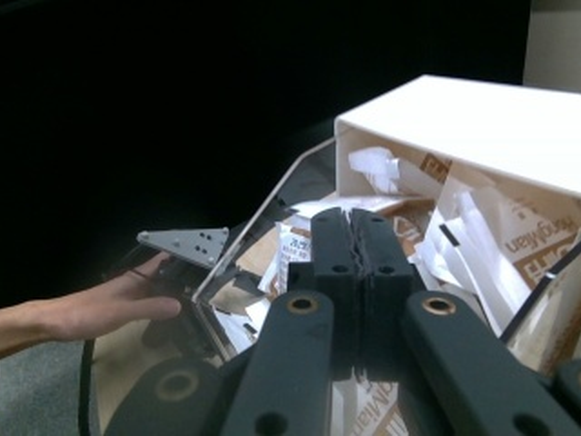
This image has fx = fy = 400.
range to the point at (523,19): 1179 mm.
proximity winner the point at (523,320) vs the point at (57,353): The point at (523,320).
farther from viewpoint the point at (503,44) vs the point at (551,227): The point at (503,44).
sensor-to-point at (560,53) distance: 1428 mm.
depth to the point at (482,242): 138 mm.
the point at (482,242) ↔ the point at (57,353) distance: 1816 mm.
